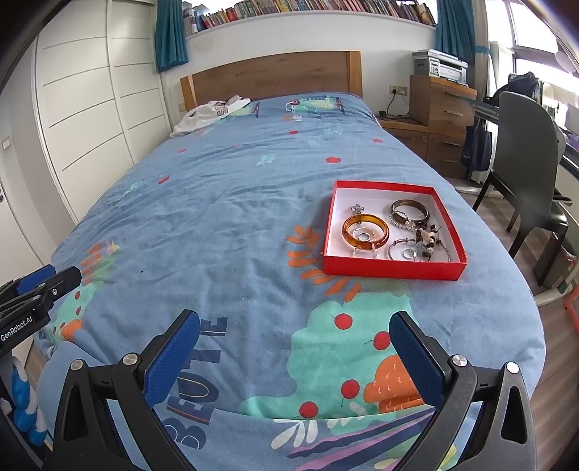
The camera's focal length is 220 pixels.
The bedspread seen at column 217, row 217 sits 42 cm from the camera.
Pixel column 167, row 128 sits 174 cm from the camera.
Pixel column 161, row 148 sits 110 cm from the camera.
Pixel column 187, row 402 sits 19 cm from the camera.
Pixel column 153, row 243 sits 40 cm from the camera.
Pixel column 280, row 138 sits 82 cm from the camera.
